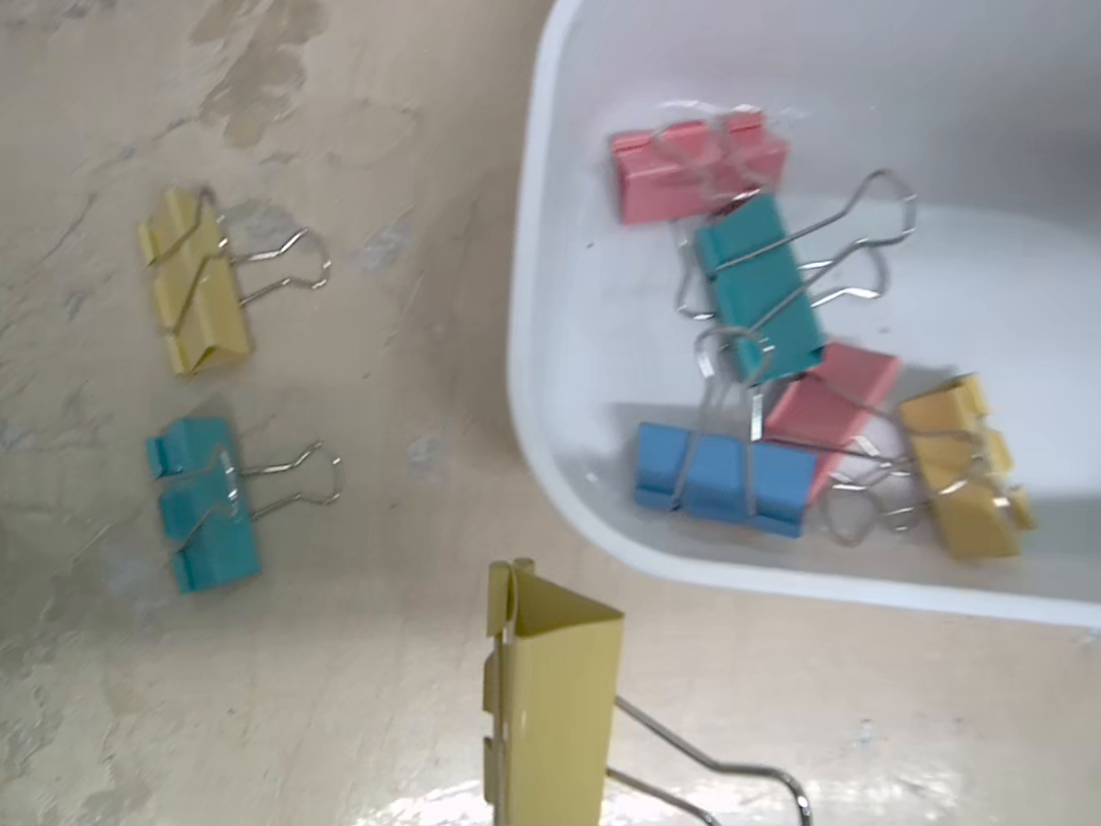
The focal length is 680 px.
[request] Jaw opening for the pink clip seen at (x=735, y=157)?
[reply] Somewhere near 0.029 m.
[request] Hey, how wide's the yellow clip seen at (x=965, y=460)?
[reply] Around 0.029 m, I'd say.
